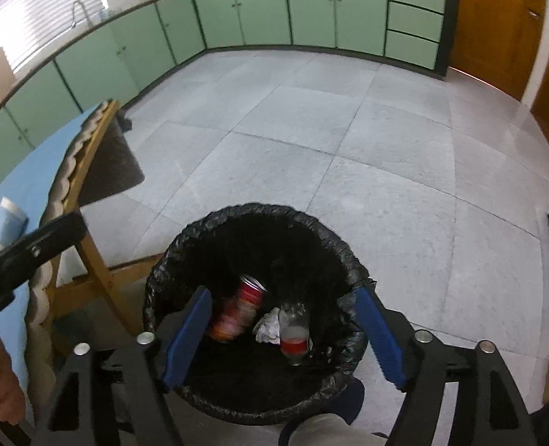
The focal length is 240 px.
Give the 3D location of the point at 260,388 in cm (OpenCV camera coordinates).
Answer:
(-2.5, 27.2, 33.1)

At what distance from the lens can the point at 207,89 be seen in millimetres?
1387

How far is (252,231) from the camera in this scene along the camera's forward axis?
42.5cm

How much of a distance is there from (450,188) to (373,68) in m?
1.10

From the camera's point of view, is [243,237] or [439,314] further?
[439,314]

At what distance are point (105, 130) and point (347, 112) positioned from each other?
1.03m

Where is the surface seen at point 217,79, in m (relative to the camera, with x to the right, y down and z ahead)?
(-0.410, -1.007, 1.462)

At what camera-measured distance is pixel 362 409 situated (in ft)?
1.39

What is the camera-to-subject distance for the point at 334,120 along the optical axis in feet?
3.33

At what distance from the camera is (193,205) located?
0.84 m

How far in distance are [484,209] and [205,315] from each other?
1011 mm

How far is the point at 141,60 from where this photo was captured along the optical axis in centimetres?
139.5

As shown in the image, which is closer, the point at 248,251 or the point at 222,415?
the point at 222,415

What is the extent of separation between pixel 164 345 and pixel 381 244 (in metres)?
0.69

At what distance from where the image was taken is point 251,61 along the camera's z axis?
158.2cm

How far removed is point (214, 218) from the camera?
16.02 inches

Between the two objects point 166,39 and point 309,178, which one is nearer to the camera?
point 309,178

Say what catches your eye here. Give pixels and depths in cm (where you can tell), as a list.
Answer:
- crumpled white paper (268, 327)
- gray tile floor (363, 133): 94.1 cm
- red can (240, 307)
- clear plastic bottle (294, 334)
